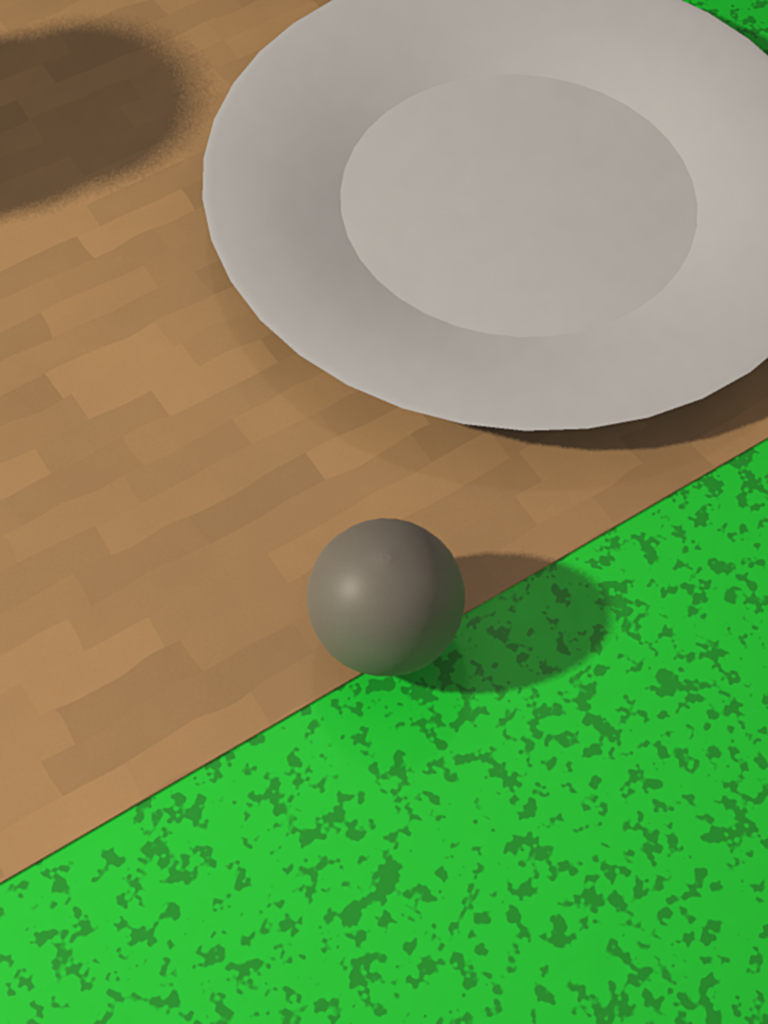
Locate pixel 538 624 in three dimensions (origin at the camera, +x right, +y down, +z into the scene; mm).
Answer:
(44, 32, 413)

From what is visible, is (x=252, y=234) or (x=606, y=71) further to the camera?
(x=606, y=71)

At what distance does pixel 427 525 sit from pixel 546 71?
0.196m

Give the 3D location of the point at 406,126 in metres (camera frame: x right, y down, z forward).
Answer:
(0.008, -0.136, 0.512)

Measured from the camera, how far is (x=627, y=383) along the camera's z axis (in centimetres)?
44.0

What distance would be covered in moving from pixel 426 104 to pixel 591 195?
0.071m

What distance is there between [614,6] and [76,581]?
0.291 metres

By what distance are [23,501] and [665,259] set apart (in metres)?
0.222

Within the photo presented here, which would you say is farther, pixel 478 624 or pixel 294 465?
pixel 294 465

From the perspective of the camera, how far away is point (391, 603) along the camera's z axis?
370 millimetres

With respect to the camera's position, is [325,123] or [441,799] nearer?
[441,799]

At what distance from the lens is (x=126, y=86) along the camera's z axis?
0.527 m

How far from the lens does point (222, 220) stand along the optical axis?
47.0 cm

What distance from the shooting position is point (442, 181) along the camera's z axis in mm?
498

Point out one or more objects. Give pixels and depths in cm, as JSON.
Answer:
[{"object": "ball", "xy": [385, 597], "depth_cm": 37.0}]

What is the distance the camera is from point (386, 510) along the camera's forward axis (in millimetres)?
432

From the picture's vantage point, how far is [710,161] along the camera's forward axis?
500 mm

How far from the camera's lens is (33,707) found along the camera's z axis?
0.397m
